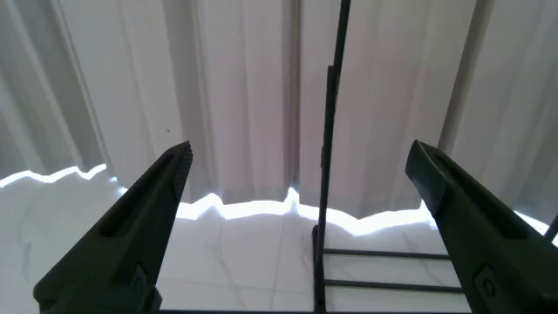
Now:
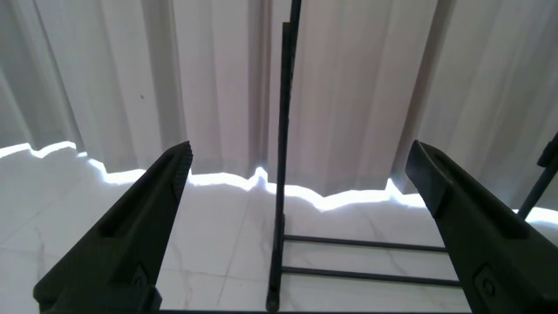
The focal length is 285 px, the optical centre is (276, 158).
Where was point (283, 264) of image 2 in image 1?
[325, 277]
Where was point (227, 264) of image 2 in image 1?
[274, 278]
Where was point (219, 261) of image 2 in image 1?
[265, 275]
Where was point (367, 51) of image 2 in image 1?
[395, 73]
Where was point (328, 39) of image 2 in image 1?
[357, 65]
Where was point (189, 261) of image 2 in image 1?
[238, 276]
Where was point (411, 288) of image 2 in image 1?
[447, 296]
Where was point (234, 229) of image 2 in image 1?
[275, 244]
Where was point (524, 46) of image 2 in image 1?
[548, 62]
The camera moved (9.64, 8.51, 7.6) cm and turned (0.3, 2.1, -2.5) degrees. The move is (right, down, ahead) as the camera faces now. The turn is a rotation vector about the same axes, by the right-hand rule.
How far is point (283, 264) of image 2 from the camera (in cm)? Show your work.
Match in image 1: (325, 277)
Lens distortion: small
Corrected for the turn = (325, 277) rotated by (-0.3, -2.1, 2.5) degrees = (309, 280)
Parallax in x = 309 - 283 = 26 px
Pixels from centre = 309 - 276 = 33 px
Depth = (focal length * move right - pixels from centre * move ahead) / parallax = (285 * 9.64 - 33 * 7.6) / 26 = (2747.4 - 250.8) / 26 = 2496.6 / 26 = 96.0 cm
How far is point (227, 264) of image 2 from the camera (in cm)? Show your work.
Match in image 1: (274, 278)
Lens distortion: small
Corrected for the turn = (274, 278) rotated by (-0.3, -2.1, 2.5) degrees = (258, 279)
Parallax in x = 258 - 227 = 31 px
Pixels from centre = 258 - 276 = -18 px
Depth = (focal length * move right - pixels from centre * move ahead) / parallax = (285 * 9.64 - (-18) * 7.6) / 31 = (2747.4 - (-136.8)) / 31 = 2884.2 / 31 = 93.0 cm
